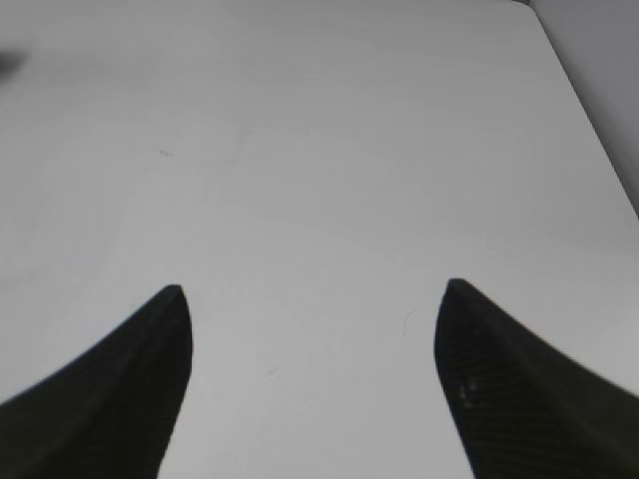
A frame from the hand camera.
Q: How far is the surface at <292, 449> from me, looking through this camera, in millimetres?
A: Estimated at 293 mm.
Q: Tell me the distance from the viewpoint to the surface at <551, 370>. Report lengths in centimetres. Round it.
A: It's roughly 8 cm from the lens.
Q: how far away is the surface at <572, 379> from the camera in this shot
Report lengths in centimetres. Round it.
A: Approximately 8 cm.
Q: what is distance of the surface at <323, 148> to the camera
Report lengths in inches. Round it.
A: I'd say 18 in.
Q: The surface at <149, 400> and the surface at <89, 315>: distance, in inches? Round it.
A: Estimated: 11 in.
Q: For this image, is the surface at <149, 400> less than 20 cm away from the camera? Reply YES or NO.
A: YES
